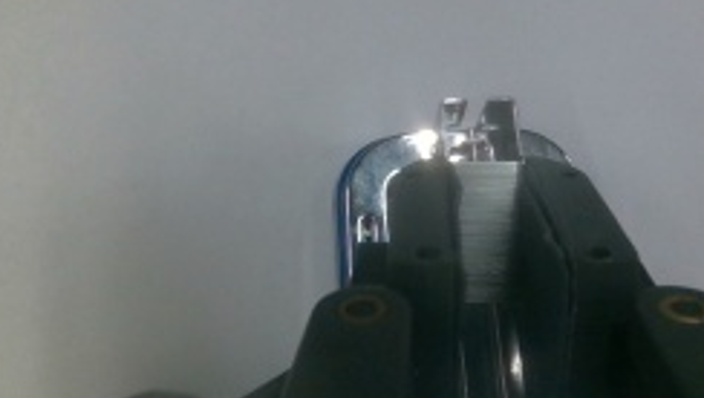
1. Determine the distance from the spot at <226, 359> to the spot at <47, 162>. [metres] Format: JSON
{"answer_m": 0.066}
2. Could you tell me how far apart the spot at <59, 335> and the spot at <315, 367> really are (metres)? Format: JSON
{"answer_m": 0.107}
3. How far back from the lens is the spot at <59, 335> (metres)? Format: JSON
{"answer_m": 0.149}
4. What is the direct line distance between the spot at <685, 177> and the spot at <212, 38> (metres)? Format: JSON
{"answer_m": 0.129}
